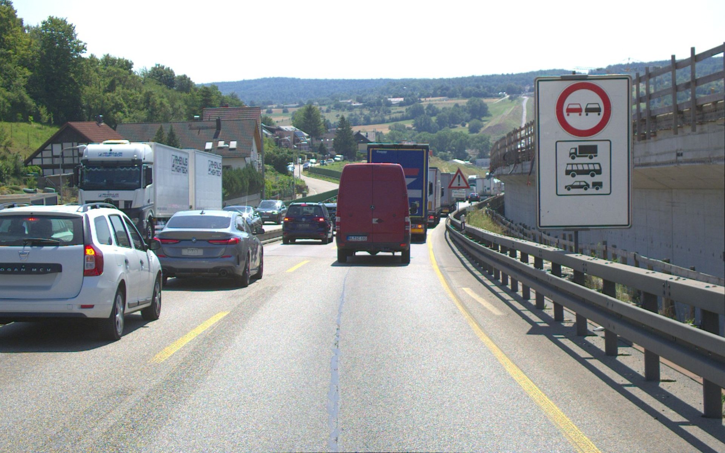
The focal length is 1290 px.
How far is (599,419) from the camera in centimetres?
950

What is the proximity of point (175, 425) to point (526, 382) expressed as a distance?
12.0ft

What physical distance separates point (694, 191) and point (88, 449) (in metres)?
26.1

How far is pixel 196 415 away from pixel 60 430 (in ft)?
3.61

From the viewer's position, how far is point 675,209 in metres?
34.5

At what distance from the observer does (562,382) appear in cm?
1158

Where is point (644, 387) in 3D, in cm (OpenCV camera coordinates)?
(247, 143, 1125)

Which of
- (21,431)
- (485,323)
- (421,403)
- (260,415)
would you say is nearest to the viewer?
(21,431)

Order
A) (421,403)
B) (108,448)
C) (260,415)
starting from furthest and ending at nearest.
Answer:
1. (421,403)
2. (260,415)
3. (108,448)

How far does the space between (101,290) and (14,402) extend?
3339 millimetres

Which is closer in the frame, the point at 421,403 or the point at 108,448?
the point at 108,448

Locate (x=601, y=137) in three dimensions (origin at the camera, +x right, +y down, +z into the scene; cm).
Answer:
(315, -110, 1689)

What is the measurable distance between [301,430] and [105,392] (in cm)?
241

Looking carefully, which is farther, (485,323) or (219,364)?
(485,323)

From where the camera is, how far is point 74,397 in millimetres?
10407

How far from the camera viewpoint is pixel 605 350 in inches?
556

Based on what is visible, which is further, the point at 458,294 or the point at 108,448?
the point at 458,294

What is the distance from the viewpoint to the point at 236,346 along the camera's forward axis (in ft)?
46.7

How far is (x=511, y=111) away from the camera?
16960mm

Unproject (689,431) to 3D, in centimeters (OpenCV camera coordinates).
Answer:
(229, 145, 901)

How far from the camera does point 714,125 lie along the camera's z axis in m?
26.2

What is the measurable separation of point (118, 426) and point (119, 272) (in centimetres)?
513

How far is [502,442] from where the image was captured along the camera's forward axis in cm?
861
